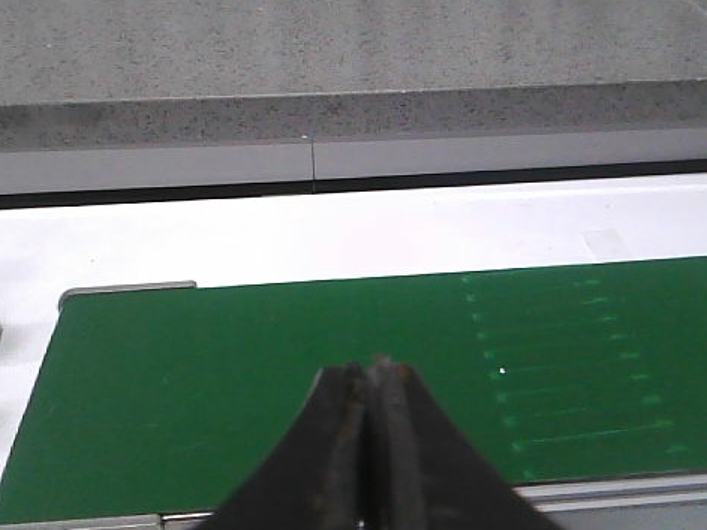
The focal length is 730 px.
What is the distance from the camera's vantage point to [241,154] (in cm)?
61.4

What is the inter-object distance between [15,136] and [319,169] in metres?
0.242

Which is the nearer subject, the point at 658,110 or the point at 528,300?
the point at 528,300

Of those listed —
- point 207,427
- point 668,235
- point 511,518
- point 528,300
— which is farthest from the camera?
point 668,235

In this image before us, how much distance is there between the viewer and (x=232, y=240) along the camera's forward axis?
1.925 ft

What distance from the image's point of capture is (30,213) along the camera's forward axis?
0.620 meters

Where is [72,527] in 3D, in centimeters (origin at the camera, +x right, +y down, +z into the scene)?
(-12.0, 11.2, 32.3)

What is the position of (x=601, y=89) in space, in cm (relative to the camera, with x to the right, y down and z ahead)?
(20.0, -14.2, 58.7)

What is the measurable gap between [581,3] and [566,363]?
0.471 m

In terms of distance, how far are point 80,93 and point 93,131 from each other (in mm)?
30

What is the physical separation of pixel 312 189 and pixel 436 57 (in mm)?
156

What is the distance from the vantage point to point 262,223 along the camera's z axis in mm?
604

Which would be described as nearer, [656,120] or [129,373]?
[129,373]

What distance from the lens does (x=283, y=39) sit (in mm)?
656

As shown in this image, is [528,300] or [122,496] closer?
[122,496]

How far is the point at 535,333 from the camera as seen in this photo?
0.405m

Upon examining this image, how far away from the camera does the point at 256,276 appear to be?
55.3 centimetres

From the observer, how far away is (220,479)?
13.36 inches

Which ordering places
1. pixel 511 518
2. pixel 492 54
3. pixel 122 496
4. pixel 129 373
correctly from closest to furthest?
1. pixel 511 518
2. pixel 122 496
3. pixel 129 373
4. pixel 492 54

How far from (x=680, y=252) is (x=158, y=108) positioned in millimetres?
423

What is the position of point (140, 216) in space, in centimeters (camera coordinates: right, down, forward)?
(-17.7, -4.1, 61.4)

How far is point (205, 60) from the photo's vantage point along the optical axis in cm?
62.4

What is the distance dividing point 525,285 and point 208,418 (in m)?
0.197
